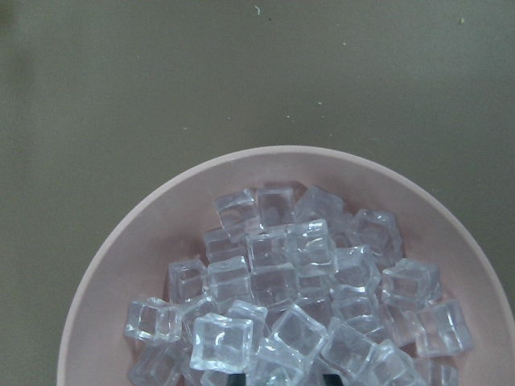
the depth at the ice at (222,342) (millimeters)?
That's 173 mm.
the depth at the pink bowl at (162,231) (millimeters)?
That's 197 mm.
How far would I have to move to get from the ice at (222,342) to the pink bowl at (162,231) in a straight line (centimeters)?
~6.4 cm
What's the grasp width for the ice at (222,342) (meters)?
About 0.027 m, judging by the image.
